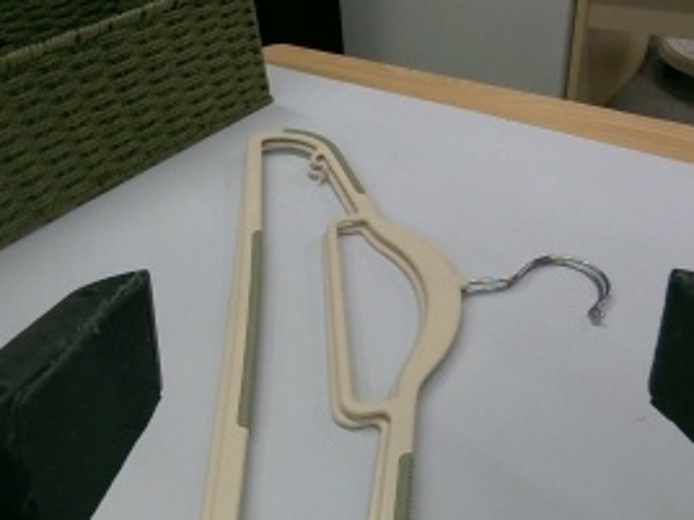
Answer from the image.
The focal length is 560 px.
Is the spot at (x=167, y=454) in front of the spot at (x=110, y=156), as seen from the camera? Yes or no?
=> Yes.
Is the spot at (x=521, y=500) in front of the spot at (x=255, y=187), as seen from the camera? Yes or no?
=> Yes.
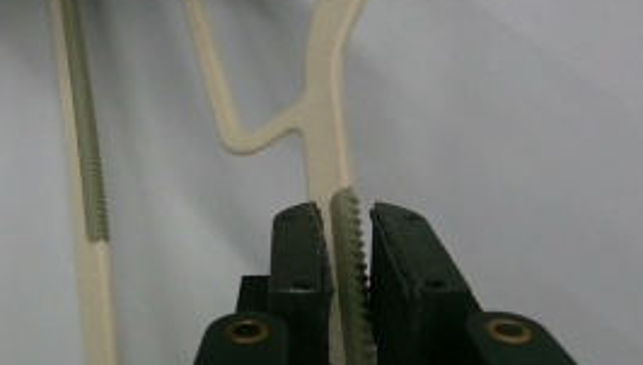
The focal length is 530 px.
Is the spot at (x=165, y=354) in front of the spot at (x=206, y=122), as seen from the camera? Yes or no?
=> Yes.
Is the spot at (x=3, y=184) in front of the spot at (x=564, y=88), as seen from the camera? Yes or no?
=> Yes.
